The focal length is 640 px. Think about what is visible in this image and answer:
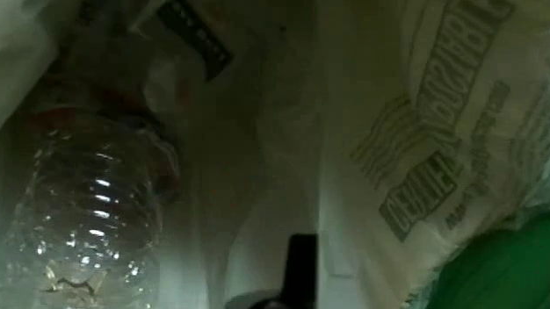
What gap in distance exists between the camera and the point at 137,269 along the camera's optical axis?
262 millimetres

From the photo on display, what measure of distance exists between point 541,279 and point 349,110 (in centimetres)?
10.4

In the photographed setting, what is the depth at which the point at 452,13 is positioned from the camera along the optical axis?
0.656 feet

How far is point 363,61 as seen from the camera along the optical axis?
0.263 metres

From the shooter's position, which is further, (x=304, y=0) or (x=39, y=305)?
(x=304, y=0)

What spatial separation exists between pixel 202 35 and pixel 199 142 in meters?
0.059

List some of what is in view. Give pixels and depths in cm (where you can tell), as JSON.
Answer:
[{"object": "clear ribbed plastic bottle", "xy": [82, 232]}, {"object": "pale green bag", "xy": [525, 57], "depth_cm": 18.9}, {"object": "crumpled see-through wrapper", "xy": [196, 39]}]

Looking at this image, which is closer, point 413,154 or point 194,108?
point 413,154

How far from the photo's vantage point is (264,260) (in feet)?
1.013

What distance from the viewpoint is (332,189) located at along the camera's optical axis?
0.893ft

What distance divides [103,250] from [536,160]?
16.3 centimetres

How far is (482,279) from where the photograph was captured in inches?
9.85

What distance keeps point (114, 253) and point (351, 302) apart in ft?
0.327

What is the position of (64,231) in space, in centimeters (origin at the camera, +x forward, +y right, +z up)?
(25.2, -8.0, -3.0)

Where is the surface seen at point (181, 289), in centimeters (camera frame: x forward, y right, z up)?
(31.9, -4.6, -6.7)

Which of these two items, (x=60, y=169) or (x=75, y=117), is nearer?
(x=60, y=169)

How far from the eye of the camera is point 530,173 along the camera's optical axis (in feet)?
0.690

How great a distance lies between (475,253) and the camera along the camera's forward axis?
0.252 meters
